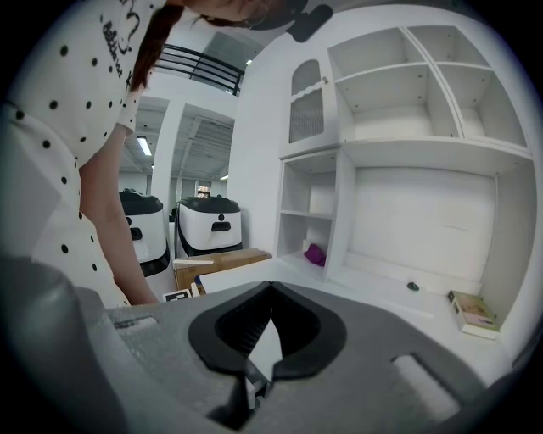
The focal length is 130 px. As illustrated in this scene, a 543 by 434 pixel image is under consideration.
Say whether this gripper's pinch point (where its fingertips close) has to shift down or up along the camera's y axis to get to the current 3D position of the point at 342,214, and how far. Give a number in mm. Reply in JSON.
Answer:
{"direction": "up", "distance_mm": 63}

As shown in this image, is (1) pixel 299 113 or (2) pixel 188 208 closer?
(1) pixel 299 113

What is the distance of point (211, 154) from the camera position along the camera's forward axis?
345.3 centimetres

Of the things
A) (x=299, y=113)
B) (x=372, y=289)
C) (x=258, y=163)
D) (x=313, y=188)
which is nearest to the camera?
(x=372, y=289)

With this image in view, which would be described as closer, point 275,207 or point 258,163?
point 275,207

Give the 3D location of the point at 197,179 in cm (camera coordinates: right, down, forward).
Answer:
(-386.8, -190.6, 583.6)

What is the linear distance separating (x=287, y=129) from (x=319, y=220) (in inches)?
19.94

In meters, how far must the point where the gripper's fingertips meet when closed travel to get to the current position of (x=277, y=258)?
0.54

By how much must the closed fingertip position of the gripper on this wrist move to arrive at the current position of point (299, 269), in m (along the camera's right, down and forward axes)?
(0.122, 0.175, 0.421)

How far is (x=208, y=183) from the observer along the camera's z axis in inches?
241.47

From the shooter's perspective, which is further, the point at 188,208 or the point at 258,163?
the point at 258,163

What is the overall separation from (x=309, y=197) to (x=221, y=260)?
65.6 cm

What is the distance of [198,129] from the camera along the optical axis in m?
2.09

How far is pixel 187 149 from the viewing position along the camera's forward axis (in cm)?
281.4

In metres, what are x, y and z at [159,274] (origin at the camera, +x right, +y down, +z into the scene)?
(-0.734, 0.371, 0.620)

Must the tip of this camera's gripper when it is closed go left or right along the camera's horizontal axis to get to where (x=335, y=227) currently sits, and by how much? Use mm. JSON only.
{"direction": "right", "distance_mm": 217}

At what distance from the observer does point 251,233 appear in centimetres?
123.2

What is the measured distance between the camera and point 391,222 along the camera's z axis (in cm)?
43.2

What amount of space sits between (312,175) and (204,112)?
1901mm

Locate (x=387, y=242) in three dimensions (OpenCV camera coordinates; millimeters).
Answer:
(493, 110, 442)

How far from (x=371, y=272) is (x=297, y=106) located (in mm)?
842

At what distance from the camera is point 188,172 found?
4846 millimetres

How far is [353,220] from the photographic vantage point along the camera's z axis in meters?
0.56

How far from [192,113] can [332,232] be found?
234.5cm

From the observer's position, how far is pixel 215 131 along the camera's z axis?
7.468 feet

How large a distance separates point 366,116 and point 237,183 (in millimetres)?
1358

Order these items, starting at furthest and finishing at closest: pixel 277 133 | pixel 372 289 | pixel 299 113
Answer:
pixel 277 133, pixel 299 113, pixel 372 289
